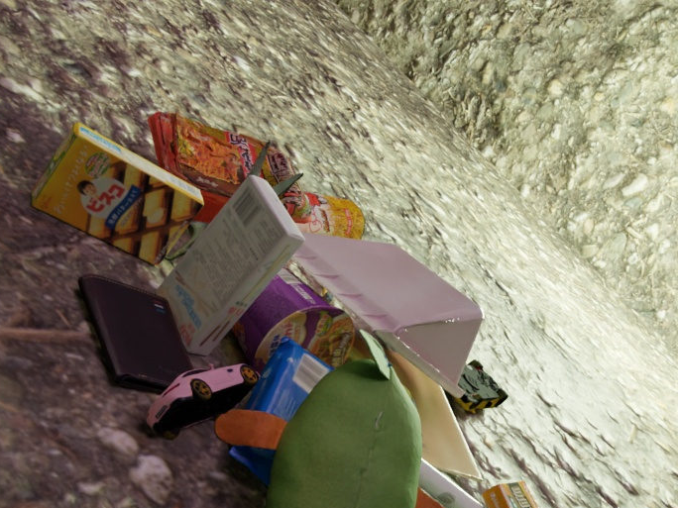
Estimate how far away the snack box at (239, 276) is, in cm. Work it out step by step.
Endpoints: (283, 204), (178, 331)
True size ≈ 15.3 cm
Size in pixels = sqrt((283 - 178)^2 + (331 - 204)^2) = 165 px
Focal length ≈ 910 px
Depth = focal length * true size / size in pixels = 910 * 15.3 / 165 = 84.4 cm
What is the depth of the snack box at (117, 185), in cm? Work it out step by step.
Endpoints: (51, 159), (184, 232)
True size ≈ 14.8 cm
Size in pixels = sqrt((184 - 51)^2 + (232 - 159)^2) = 152 px
Depth = focal length * true size / size in pixels = 910 * 14.8 / 152 = 88.6 cm
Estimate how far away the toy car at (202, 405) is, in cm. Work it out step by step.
Endpoints: (145, 422), (254, 370)
True size ≈ 10.0 cm
Size in pixels = sqrt((254 - 145)^2 + (422 - 370)^2) = 121 px
Depth = focal length * true size / size in pixels = 910 * 10.0 / 121 = 75.2 cm
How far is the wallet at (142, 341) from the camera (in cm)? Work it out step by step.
Endpoints: (114, 279), (157, 393)
True size ≈ 10.7 cm
Size in pixels = sqrt((157 - 114)^2 + (393 - 279)^2) = 122 px
Depth = focal length * true size / size in pixels = 910 * 10.7 / 122 = 79.8 cm
